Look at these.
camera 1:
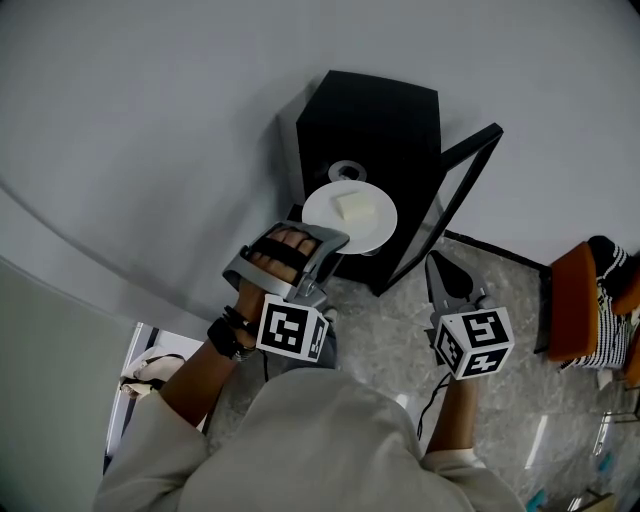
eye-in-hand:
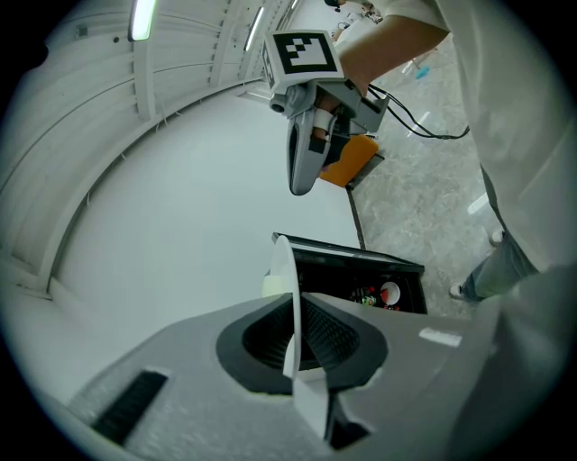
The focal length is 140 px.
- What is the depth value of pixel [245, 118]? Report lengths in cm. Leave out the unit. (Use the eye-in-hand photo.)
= 176.1
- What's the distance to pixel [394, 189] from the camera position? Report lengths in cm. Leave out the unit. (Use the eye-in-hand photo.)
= 111.2
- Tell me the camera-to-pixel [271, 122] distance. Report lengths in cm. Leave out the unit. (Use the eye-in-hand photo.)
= 195.8
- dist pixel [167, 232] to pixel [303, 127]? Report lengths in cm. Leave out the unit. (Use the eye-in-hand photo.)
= 105.7
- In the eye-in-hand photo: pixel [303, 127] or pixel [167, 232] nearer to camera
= pixel [303, 127]
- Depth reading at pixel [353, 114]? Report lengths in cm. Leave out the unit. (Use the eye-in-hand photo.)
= 12.6
